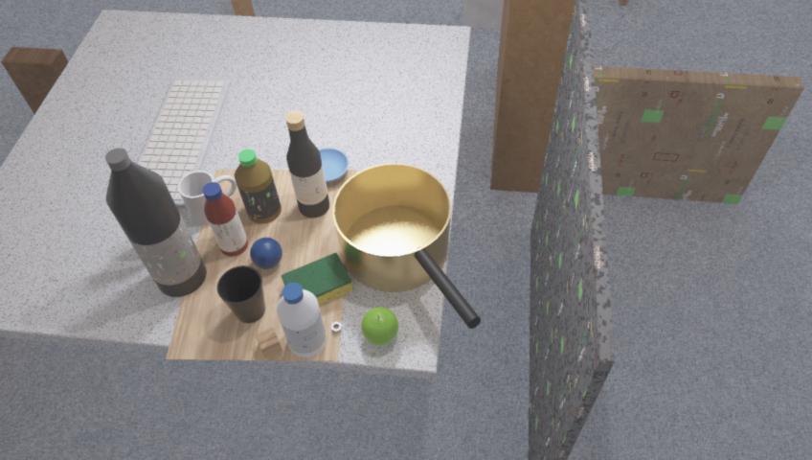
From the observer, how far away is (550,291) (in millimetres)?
1579

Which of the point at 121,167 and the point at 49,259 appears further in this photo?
the point at 49,259

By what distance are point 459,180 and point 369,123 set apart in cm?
99.0

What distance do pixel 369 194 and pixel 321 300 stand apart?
8.66 inches

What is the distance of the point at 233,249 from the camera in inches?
47.25

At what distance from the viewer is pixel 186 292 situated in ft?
3.816

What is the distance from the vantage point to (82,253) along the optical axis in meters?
1.232

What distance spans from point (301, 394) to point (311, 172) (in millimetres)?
939

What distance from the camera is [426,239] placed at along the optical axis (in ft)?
4.006

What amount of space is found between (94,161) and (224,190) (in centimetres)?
29.6

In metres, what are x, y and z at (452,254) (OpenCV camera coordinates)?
(0.151, 0.079, 2.176)

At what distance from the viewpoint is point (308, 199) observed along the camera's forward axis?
48.05 inches

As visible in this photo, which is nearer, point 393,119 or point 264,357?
point 264,357

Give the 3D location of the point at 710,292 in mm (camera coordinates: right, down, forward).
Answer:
(935, 193, 2059)

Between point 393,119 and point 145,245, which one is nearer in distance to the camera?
point 145,245

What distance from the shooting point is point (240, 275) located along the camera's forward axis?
1115mm

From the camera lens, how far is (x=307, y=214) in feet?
4.121

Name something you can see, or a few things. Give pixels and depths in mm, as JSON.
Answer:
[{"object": "block", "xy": [268, 342], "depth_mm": 1074}, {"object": "cup", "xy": [242, 289], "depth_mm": 1139}]
